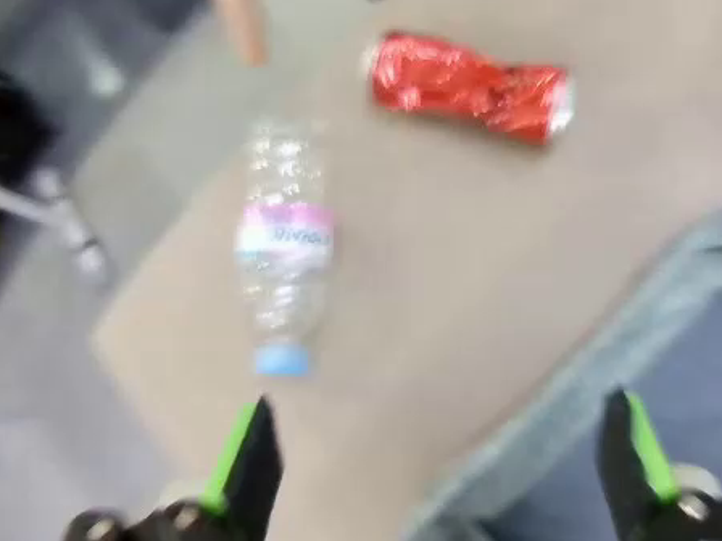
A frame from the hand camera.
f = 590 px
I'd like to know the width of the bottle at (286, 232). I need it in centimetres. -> about 5.9 cm
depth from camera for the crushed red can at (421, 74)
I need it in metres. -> about 0.346 m
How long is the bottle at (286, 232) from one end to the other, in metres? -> about 0.159 m
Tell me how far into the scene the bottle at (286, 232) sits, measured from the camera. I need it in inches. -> about 13.6 in
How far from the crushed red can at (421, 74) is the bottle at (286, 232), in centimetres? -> about 12.6 cm
